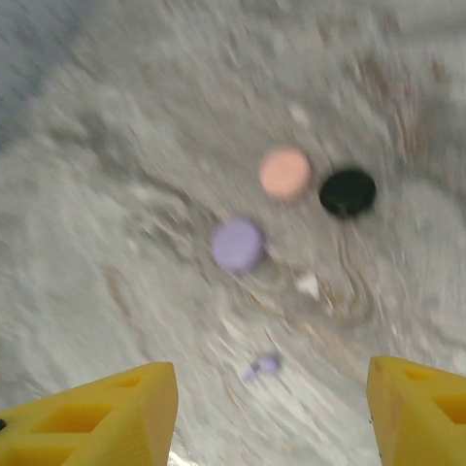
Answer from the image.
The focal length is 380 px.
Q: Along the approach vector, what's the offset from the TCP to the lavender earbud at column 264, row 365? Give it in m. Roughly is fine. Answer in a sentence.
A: The lavender earbud at column 264, row 365 is 0.17 m ahead.
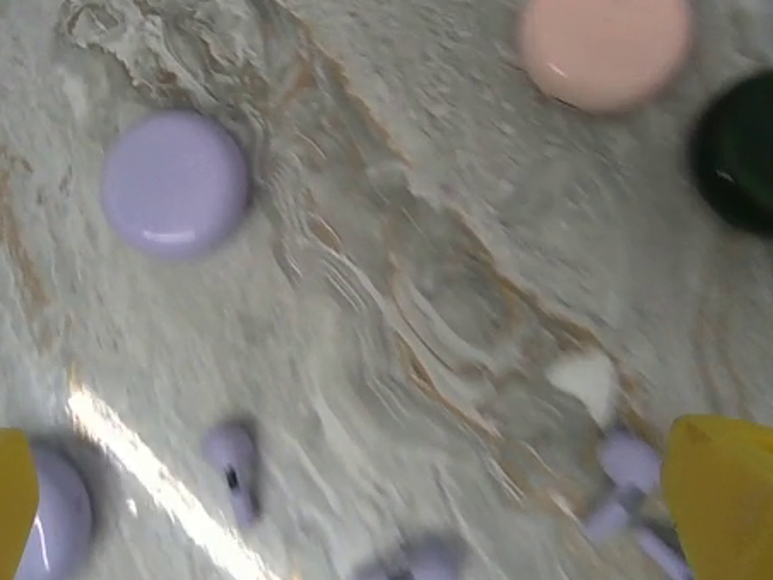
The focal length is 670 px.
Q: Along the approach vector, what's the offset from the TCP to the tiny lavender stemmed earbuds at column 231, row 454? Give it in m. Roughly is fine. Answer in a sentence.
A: The tiny lavender stemmed earbuds at column 231, row 454 is 0.09 m ahead.
